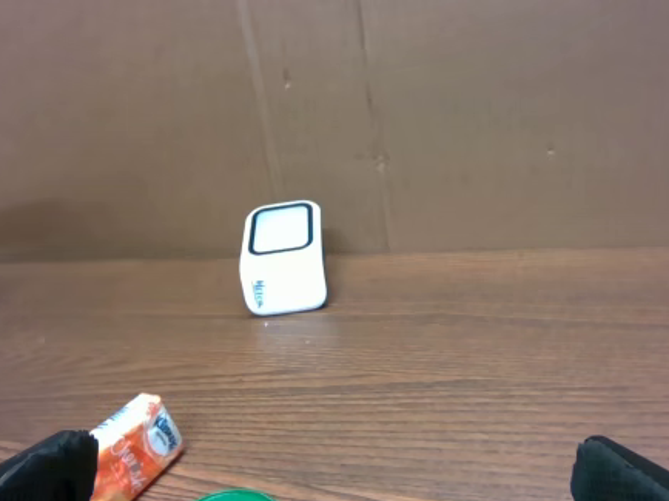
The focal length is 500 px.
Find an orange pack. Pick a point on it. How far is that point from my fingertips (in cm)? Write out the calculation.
Where the fingertips would meet: pixel (335, 458), depth ≈ 9.5 cm
Orange pack: pixel (141, 441), depth ≈ 33.6 cm
Ahead = object depth − fingertip depth = 33.6 − 9.5 = 24.1 cm
Right of the fingertips ≈ -13.2 cm
Down from the fingertips ≈ 7.8 cm
Distance = √(ahead² + right² + down²) = √(24.1² + (-13.2)² + 7.8²) = 28.6 cm
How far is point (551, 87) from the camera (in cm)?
51.2
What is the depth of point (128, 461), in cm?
32.9
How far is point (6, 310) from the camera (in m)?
0.674
